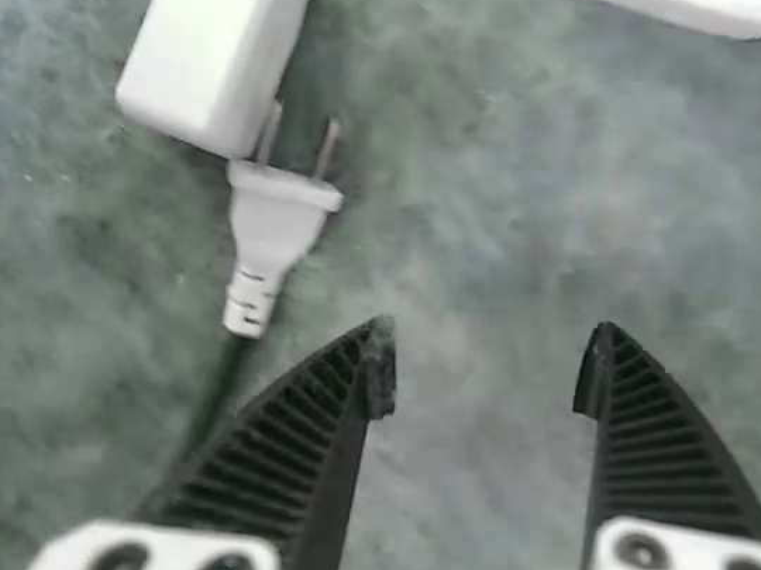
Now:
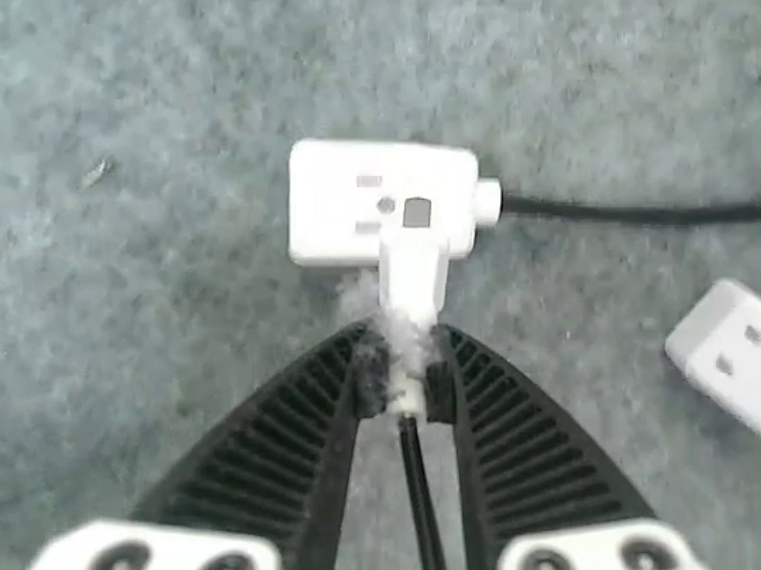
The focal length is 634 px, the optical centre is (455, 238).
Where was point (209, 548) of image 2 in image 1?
on the gripper
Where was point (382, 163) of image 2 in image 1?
out of view
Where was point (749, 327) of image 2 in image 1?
out of view
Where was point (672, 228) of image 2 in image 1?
out of view
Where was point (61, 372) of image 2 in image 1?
out of view
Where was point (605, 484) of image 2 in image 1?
on the gripper
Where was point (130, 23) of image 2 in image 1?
out of view
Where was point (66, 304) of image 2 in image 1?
out of view
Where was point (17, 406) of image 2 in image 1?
out of view
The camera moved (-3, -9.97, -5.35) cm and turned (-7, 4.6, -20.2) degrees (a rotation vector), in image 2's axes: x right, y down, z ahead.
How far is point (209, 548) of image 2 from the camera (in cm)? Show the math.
In image 1: it moves with the camera, so can't triangulate
Estimated depth ≈ 7.3 cm
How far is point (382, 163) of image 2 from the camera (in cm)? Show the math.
In image 1: out of view, so can't triangulate
Estimated depth ≈ 16.2 cm
